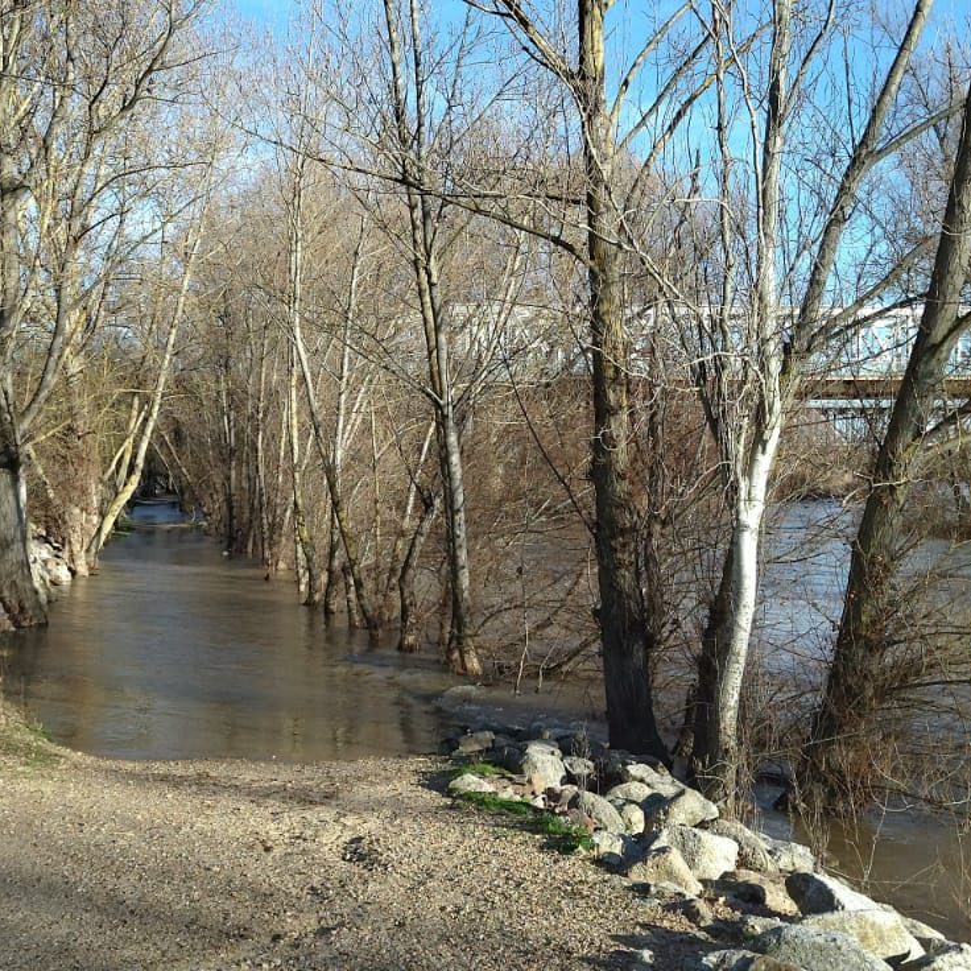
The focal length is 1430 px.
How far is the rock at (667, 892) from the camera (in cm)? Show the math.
Edge pixels: (628, 885), (698, 897)
Real span ≈ 32.6 cm
Span in pixels = sqrt((698 - 628)^2 + (897 - 885)^2) = 71 px
Distance from the camera = focal length * real span / span in pixels = 1430 * 32.6 / 71 = 656.6 cm
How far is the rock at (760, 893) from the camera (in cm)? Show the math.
Edge pixels: (717, 879), (798, 914)
Real span ≈ 41.7 cm
Span in pixels = sqrt((798 - 717)^2 + (914 - 879)^2) = 88 px
Distance from the camera = focal length * real span / span in pixels = 1430 * 41.7 / 88 = 677.6 cm
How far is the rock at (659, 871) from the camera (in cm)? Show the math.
Edge pixels: (624, 870), (703, 889)
Real span ≈ 38.6 cm
Span in pixels = sqrt((703 - 624)^2 + (889 - 870)^2) = 81 px
Distance from the camera = focal length * real span / span in pixels = 1430 * 38.6 / 81 = 681.5 cm
